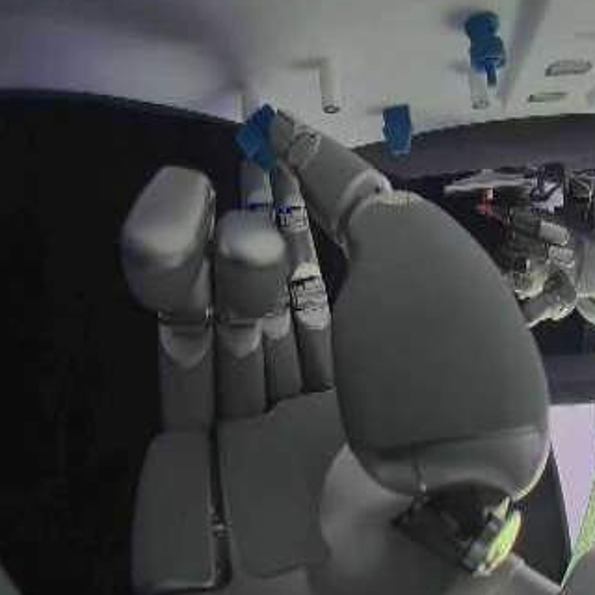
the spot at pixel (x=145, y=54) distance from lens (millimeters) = 66
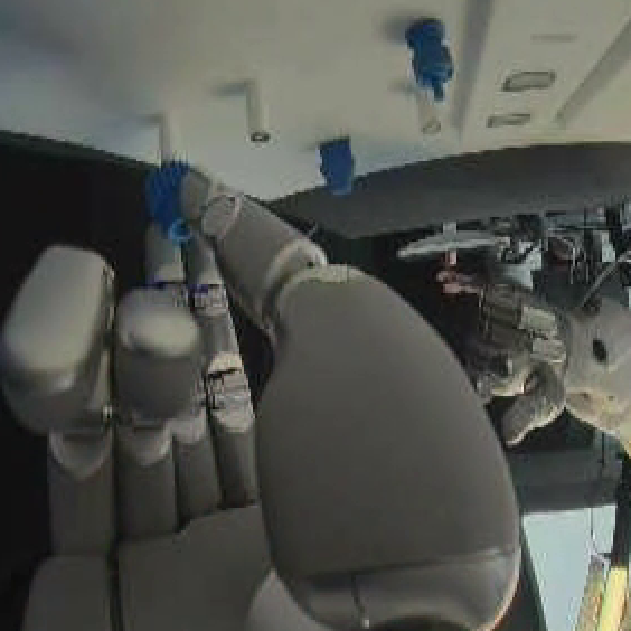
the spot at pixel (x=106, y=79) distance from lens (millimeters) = 74
